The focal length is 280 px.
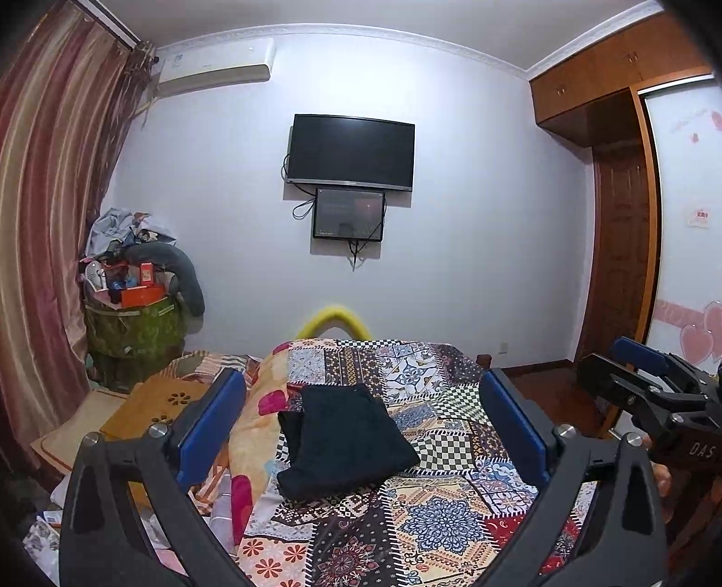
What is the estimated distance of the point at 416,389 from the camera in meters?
0.833

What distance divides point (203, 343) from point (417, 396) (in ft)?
4.893

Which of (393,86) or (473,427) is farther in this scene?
(393,86)

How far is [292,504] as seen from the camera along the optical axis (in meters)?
0.417

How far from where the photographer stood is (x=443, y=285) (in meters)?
1.782

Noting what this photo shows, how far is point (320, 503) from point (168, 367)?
887mm

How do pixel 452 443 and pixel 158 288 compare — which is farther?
pixel 158 288

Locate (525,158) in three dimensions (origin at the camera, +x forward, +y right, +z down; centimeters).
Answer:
(167.4, 123.6, -101.2)

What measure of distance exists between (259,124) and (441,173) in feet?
3.913

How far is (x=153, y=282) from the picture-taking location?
1.230 metres

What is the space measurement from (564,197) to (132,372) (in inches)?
130.97

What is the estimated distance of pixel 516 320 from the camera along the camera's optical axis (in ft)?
6.296

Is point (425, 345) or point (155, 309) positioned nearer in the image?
point (425, 345)

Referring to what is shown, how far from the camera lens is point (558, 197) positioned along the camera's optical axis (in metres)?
1.767

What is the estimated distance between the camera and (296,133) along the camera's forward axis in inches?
55.88

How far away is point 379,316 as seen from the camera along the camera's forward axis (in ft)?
5.804

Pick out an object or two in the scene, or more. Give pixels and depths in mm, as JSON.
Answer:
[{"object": "patchwork-quilted bed", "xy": [434, 522], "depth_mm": 305}]

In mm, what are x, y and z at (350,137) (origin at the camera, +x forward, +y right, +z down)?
(1463, -65, -910)
